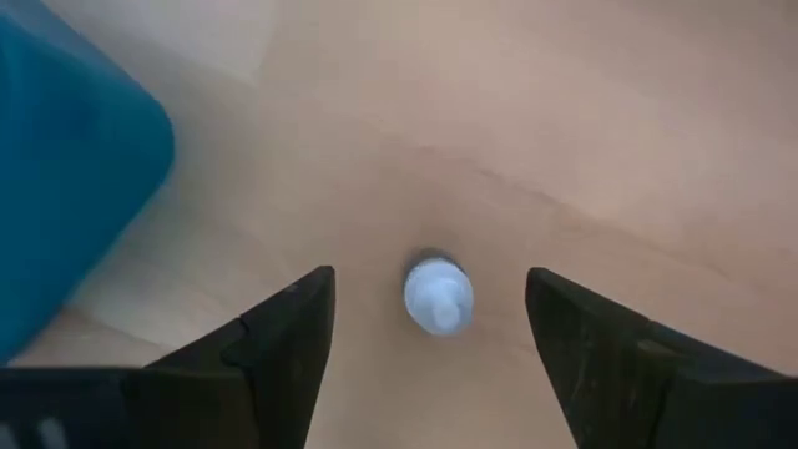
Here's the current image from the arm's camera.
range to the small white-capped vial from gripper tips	0.1 centimetres
